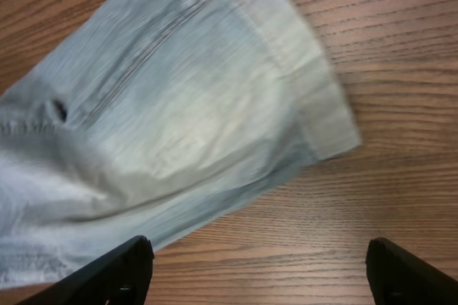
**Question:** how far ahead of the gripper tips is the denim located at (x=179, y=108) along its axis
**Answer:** The denim located at (x=179, y=108) is 0.180m ahead.

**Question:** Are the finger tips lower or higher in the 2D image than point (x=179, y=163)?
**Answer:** In the 2D image, the finger tips appear lower than point (x=179, y=163).

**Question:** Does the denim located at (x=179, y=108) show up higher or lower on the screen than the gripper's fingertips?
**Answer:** In the photo, the denim located at (x=179, y=108) appears higher than the gripper's fingertips.

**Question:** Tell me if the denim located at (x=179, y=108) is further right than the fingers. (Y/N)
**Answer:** N

